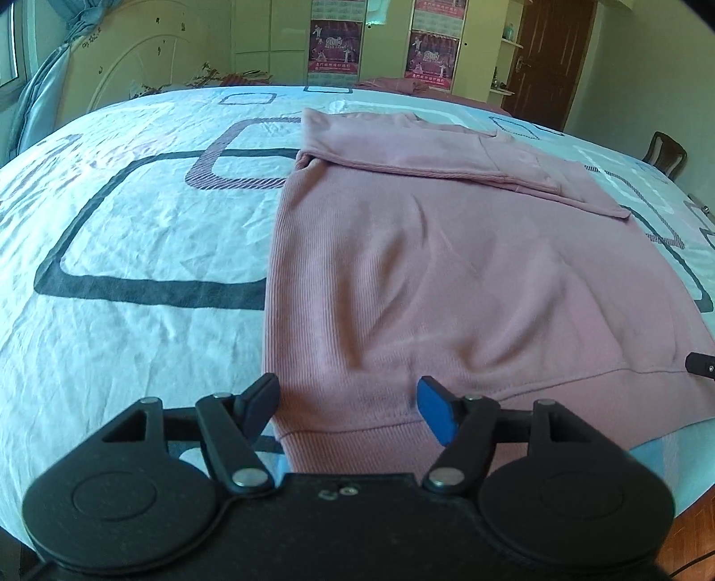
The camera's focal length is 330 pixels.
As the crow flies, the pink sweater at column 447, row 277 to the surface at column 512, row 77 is three hundred thirty-six centimetres.
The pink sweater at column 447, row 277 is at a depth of twenty-two centimetres.
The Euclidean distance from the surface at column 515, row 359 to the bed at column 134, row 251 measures twenty-seven centimetres.
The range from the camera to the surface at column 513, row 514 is five centimetres.
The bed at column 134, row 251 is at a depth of twenty-one centimetres.
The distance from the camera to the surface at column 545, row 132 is sixty-three centimetres.
